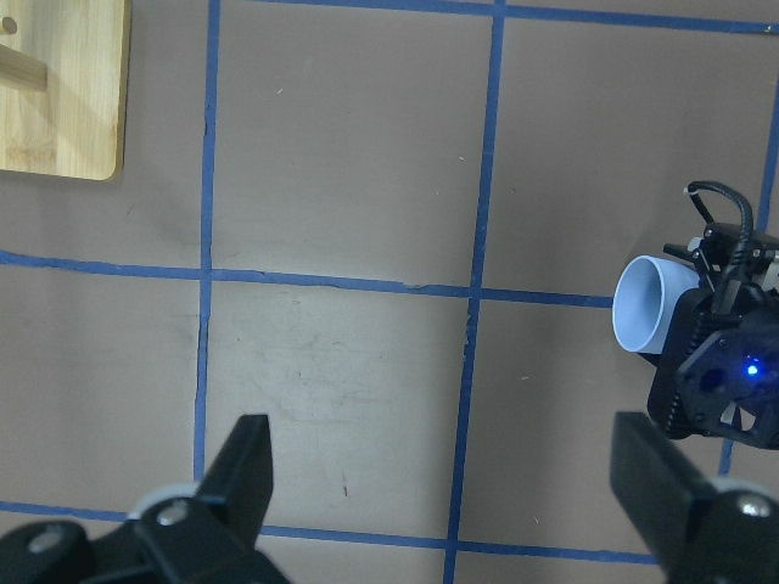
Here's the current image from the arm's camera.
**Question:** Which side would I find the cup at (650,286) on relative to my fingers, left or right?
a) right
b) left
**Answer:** a) right

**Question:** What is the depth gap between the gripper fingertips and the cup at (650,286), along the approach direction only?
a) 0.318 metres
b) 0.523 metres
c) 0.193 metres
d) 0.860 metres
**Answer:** a) 0.318 metres

